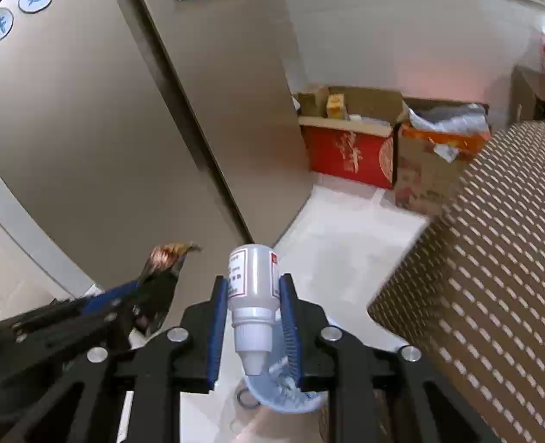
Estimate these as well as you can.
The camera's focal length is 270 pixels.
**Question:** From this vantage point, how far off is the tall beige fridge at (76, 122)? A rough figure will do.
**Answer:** Roughly 39 centimeters from the viewpoint.

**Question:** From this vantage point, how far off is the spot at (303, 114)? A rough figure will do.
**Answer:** Roughly 115 centimeters from the viewpoint.

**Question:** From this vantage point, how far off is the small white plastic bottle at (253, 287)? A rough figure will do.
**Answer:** Roughly 11 centimeters from the viewpoint.

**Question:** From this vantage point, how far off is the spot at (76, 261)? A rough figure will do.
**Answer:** Roughly 47 centimeters from the viewpoint.

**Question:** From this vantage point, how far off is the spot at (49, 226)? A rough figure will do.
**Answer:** Roughly 40 centimeters from the viewpoint.

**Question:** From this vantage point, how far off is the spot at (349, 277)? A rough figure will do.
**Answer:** Roughly 91 centimeters from the viewpoint.

